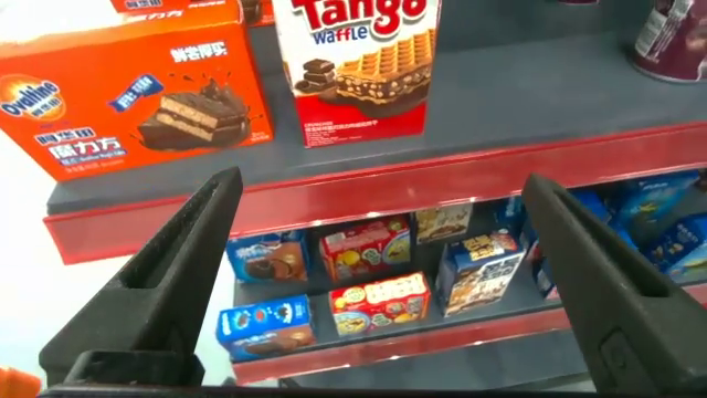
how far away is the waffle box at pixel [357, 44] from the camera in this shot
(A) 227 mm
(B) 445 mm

(A) 227 mm

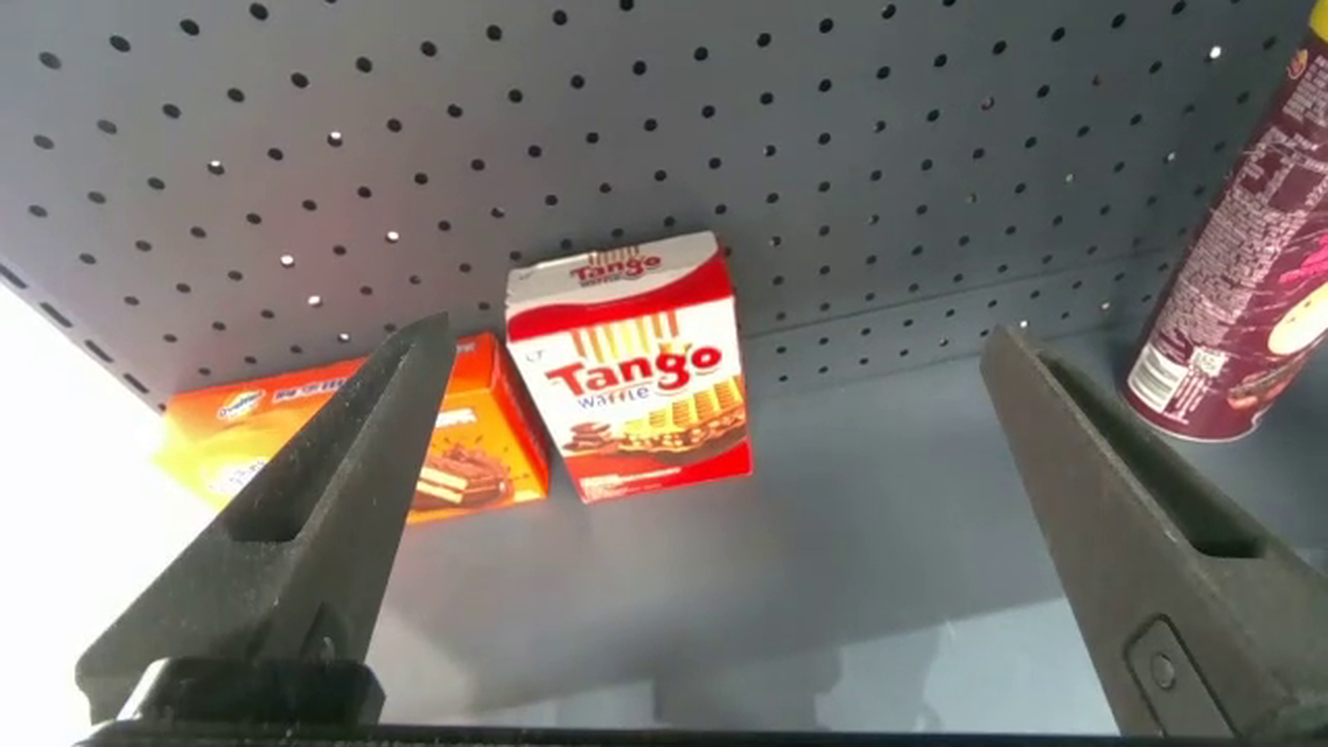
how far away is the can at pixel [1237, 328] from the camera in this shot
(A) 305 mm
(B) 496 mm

(A) 305 mm

